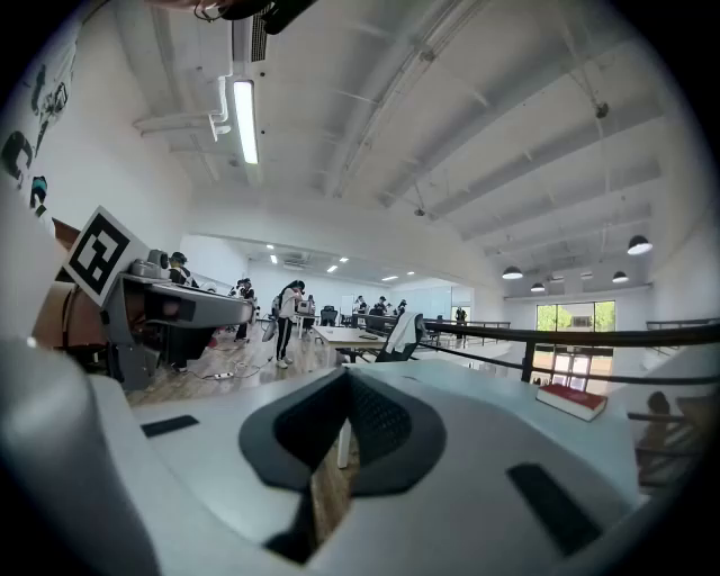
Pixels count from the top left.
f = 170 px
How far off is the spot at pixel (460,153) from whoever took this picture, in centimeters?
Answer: Depth: 221.0 cm.
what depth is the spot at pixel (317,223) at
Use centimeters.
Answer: Somewhere near 323.1 cm.
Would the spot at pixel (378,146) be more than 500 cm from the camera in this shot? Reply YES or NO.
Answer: NO
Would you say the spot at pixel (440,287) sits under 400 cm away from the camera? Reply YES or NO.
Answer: NO
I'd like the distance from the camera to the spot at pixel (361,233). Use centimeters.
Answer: 357.0 cm or so.
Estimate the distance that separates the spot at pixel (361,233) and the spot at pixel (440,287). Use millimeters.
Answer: I'd say 3368 mm.
